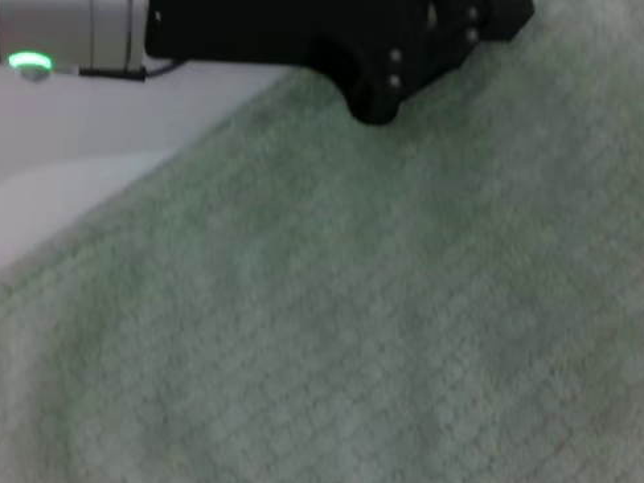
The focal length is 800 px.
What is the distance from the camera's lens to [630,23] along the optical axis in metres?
0.31

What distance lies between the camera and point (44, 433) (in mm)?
294

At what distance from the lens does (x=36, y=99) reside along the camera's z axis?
35.9 cm

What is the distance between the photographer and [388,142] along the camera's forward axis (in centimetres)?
31.1

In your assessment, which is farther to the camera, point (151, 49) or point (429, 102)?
point (429, 102)

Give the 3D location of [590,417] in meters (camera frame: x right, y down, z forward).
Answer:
(0.088, 0.057, 0.263)

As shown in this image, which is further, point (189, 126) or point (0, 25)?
point (189, 126)

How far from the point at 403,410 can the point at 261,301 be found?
67 millimetres

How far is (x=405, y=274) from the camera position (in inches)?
11.46

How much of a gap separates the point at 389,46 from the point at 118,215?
0.427 ft

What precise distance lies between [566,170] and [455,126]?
4.5 cm

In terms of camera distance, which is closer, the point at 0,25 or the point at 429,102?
the point at 0,25

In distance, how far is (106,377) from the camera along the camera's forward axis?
299 millimetres

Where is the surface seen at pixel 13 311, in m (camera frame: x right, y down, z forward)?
(-0.118, 0.027, 0.314)

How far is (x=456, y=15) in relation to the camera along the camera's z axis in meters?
0.29

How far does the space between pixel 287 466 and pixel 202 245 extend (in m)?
0.09

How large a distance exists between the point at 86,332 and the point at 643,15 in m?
0.25

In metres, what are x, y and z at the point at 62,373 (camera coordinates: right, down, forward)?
(-0.095, 0.049, 0.300)

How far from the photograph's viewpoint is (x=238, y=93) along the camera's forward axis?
13.47 inches

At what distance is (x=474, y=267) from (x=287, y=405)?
82 millimetres

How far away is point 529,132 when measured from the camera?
30.1cm
